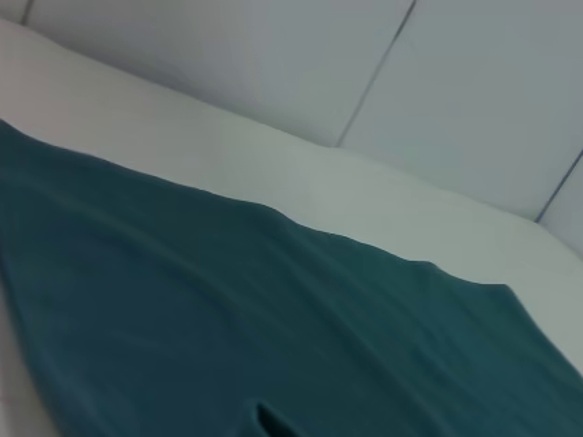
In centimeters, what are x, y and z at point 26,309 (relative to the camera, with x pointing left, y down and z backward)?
(13.3, 4.6, -42.4)

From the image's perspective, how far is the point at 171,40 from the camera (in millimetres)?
918

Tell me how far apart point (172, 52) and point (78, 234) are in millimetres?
449

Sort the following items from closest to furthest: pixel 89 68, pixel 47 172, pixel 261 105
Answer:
1. pixel 47 172
2. pixel 89 68
3. pixel 261 105

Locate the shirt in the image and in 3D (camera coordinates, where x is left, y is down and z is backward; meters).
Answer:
(344,393), at (-0.032, 0.106, -0.498)

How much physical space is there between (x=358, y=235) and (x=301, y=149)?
0.670 ft

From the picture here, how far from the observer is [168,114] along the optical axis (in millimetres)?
837

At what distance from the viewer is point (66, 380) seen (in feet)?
1.271

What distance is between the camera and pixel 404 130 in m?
1.079

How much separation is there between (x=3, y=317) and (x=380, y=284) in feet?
1.133

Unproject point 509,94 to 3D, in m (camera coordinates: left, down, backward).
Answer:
(-0.292, -0.165, -1.115)

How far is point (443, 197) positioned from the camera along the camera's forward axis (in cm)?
109.2

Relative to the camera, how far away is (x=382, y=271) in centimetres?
71.5

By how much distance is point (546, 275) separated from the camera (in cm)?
99.8

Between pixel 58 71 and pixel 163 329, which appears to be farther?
pixel 58 71

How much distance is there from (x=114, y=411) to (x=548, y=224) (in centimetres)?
97.8

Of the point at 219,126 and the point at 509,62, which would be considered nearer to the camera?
the point at 219,126

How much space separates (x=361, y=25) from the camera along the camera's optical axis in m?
0.988
